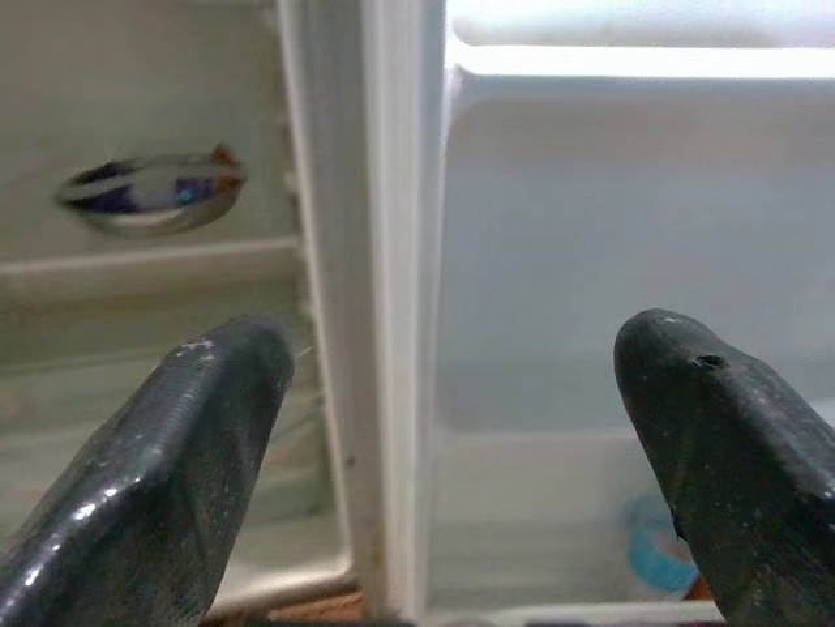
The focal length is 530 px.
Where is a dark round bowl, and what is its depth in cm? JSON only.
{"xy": [150, 196], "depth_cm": 46.4}
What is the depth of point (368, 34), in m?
0.23
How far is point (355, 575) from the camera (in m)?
0.62
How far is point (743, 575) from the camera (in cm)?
6.7
